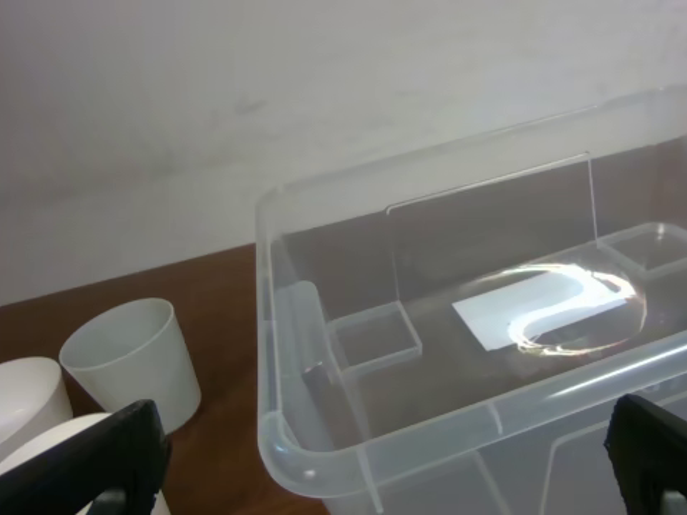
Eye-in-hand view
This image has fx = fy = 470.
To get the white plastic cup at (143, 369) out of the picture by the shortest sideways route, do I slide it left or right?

Left

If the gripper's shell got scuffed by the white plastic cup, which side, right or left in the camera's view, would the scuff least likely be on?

Right

